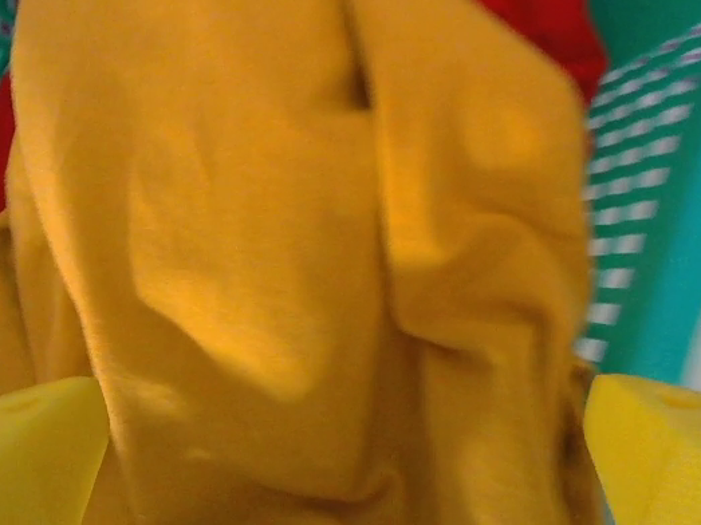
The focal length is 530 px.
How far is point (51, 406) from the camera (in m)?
0.084
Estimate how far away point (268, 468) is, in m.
0.140
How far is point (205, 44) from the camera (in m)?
0.135
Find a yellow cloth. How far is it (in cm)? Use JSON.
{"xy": [292, 220], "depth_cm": 12.8}
